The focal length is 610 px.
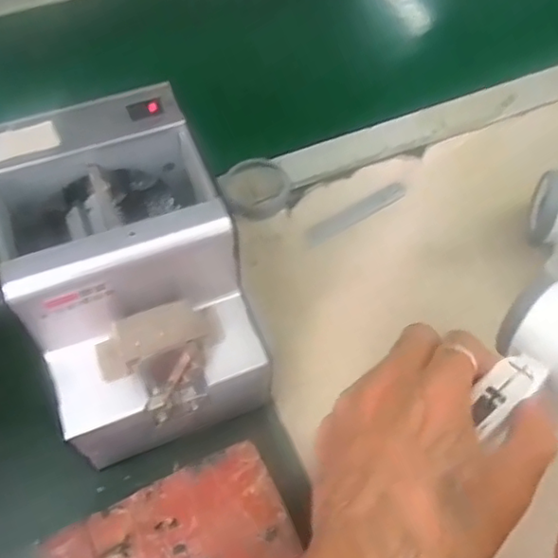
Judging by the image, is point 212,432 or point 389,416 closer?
point 389,416

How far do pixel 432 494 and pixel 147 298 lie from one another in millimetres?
200

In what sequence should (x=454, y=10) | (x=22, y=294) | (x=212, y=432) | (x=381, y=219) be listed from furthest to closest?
(x=454, y=10), (x=381, y=219), (x=212, y=432), (x=22, y=294)

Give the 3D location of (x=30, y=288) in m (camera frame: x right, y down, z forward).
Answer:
(-0.125, 0.005, 0.307)

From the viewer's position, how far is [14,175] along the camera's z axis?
0.346 meters

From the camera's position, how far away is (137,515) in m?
0.350

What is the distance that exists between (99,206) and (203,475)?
0.171m

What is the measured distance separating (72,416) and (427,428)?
0.197 meters

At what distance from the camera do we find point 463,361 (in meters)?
0.283

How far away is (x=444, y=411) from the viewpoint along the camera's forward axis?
26.4 cm

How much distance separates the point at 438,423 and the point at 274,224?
27.1 cm

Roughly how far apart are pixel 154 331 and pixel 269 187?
209mm

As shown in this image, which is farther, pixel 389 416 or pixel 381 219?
pixel 381 219

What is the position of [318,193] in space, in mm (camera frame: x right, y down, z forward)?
(34, -72, 513)

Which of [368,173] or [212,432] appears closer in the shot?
[212,432]

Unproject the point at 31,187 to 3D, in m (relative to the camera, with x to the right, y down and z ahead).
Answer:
(-0.144, -0.054, 0.356)

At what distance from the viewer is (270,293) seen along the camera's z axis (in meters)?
0.464

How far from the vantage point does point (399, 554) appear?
24.4 cm

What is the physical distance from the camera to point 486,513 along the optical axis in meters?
0.254

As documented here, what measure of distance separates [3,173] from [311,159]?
0.874 feet

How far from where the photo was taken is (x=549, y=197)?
0.469 metres

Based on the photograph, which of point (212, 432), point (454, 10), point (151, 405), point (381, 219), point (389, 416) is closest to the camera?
point (389, 416)

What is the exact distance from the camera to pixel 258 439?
0.413m
